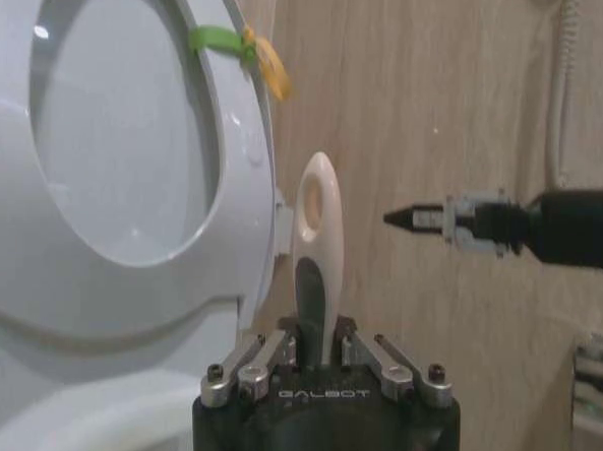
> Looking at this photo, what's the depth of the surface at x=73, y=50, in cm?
37.0 cm
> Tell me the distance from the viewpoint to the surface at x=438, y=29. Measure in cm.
66.2 cm
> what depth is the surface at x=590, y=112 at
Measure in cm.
50.7 cm
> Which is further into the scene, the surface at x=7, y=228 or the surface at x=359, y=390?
the surface at x=7, y=228
